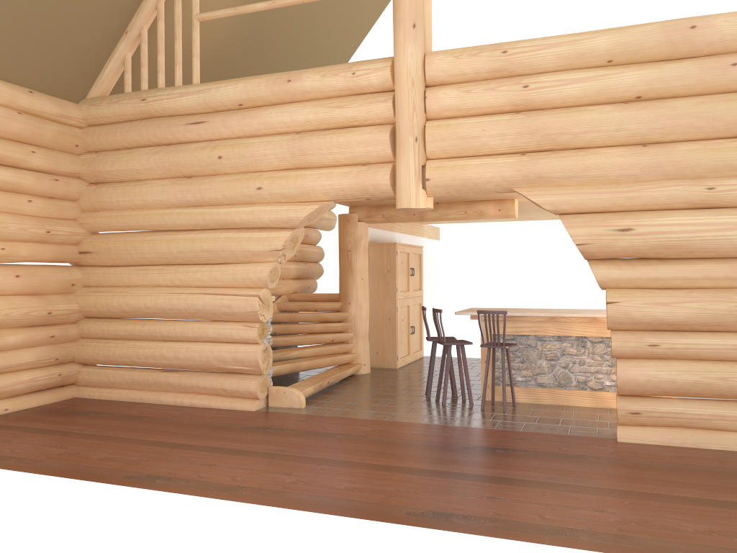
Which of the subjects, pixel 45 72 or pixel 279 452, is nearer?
pixel 279 452

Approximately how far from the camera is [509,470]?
19.2 feet

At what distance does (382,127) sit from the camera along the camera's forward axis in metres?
7.90

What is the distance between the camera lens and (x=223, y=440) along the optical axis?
698cm

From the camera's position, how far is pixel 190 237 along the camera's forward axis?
29.3 ft

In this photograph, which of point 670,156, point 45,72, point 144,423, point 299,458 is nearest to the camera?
point 299,458

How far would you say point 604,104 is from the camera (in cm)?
713

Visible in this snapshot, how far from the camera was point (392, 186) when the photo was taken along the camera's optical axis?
25.8 feet

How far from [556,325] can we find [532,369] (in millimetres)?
692

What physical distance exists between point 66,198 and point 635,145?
772 cm

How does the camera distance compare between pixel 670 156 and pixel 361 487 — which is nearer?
pixel 361 487

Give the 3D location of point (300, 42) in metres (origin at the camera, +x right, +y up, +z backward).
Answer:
(-1.36, 4.68, -12.75)

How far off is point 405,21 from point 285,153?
7.26 ft

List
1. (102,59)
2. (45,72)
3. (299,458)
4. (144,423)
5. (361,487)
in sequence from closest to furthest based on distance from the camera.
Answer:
1. (361,487)
2. (299,458)
3. (144,423)
4. (45,72)
5. (102,59)

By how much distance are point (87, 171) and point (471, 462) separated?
701 centimetres

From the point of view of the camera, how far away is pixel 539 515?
475 cm

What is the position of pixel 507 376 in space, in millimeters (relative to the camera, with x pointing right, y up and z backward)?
(1958, -1409, -9019)

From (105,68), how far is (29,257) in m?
3.01

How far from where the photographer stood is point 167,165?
8998 millimetres

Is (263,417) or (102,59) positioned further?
(102,59)

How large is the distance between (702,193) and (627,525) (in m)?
3.73

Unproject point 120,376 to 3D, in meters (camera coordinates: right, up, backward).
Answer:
(-3.62, -1.47, -9.32)

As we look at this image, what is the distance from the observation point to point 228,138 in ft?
28.9
